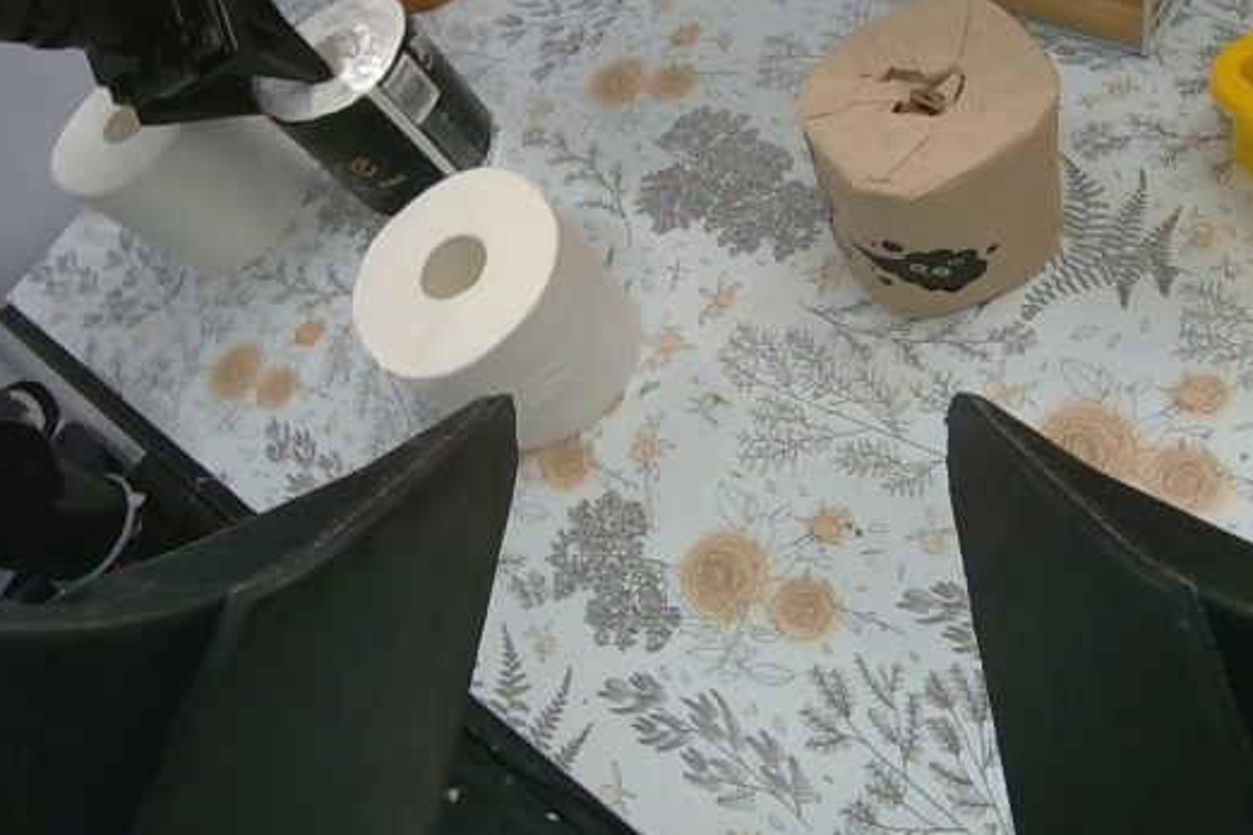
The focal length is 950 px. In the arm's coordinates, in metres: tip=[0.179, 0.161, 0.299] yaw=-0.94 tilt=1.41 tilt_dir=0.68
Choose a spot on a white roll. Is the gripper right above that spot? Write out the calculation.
White roll: at (483, 296)
Spot straight below the gripper: (953, 678)
Error right in the image: about -0.179 m
Error up in the image: about 0.155 m
Image right, in the arm's axes = (cos(yaw), sin(yaw)) = (cos(-0.94), sin(-0.94)) = (0.590, -0.808)
Image up, in the arm's axes = (-sin(yaw), cos(yaw)) = (0.808, 0.590)
Move = error right * image right + error up * image up = -0.179 * (0.590, -0.808) + 0.155 * (0.808, 0.590) = (0.020, 0.236) m
Goal = tip + move = (0.179, 0.161) + (0.020, 0.236) = (0.199, 0.397) m
Length of the move = sqrt(0.020^2 + 0.236^2) = 0.237 m
Lined up (within 0.02 m)? 0.237 >= 0.02, so no
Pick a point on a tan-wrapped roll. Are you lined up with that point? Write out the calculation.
Tan-wrapped roll: at (932, 106)
Spot straight below the gripper: (953, 678)
Error right in the image: about 0.027 m, after correcting for the viewing angle (in raw pixels, the point is left of the landing spot)
Error up in the image: about 0.207 m
Image right, in the arm's axes = (cos(yaw), sin(yaw)) = (cos(-0.94), sin(-0.94)) = (0.590, -0.808)
Image up, in the arm's axes = (-sin(yaw), cos(yaw)) = (0.808, 0.590)
Move = error right * image right + error up * image up = 0.027 * (0.590, -0.808) + 0.207 * (0.808, 0.590) = (0.183, 0.100) m
Goal = tip + move = (0.179, 0.161) + (0.183, 0.100) = (0.362, 0.261) m
Length of the move = sqrt(0.183^2 + 0.100^2) = 0.209 m
Lined up (within 0.02 m)? 0.209 >= 0.02, so no
